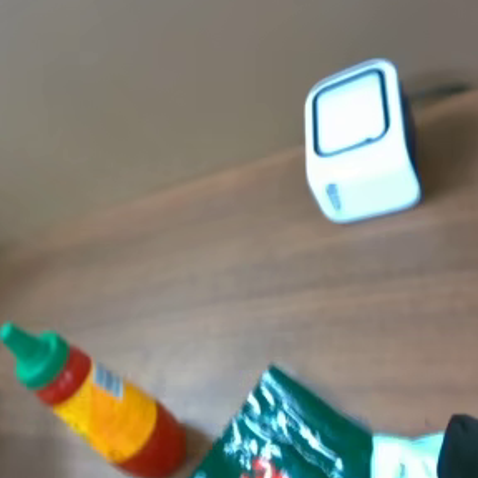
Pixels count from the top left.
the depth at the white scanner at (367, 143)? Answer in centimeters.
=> Depth: 47.2 centimeters.
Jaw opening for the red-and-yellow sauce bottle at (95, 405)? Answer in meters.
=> I'd estimate 0.049 meters.
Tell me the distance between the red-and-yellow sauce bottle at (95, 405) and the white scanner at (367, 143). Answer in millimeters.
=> The distance is about 316 millimeters.
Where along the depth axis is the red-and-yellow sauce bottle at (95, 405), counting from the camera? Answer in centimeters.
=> Close to 38.5 centimeters.
